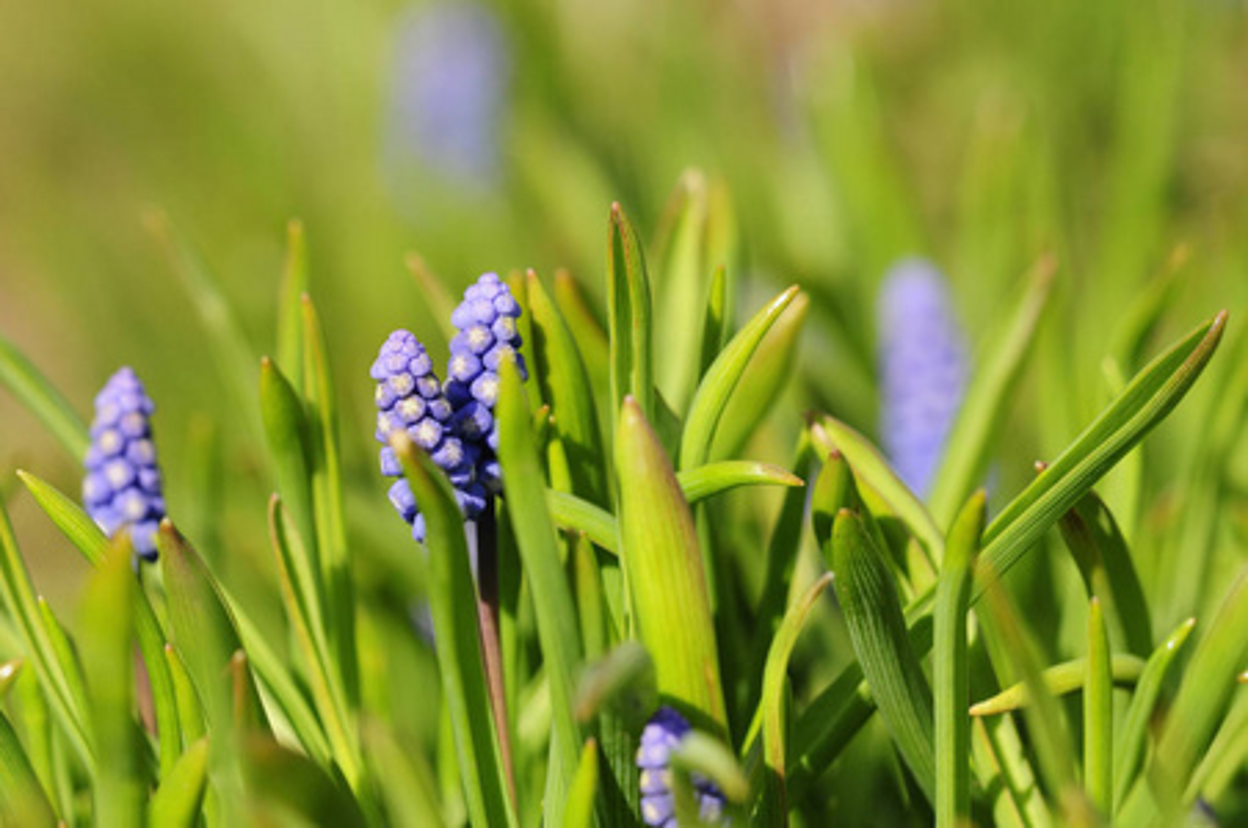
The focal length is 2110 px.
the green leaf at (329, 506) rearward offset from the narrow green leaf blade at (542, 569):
6.8 cm
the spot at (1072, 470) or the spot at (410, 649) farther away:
the spot at (410, 649)
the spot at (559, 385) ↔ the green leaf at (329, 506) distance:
5.4 cm
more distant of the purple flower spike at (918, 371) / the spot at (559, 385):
the purple flower spike at (918, 371)
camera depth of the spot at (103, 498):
34.9 cm
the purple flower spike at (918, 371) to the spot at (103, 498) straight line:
17.9 cm
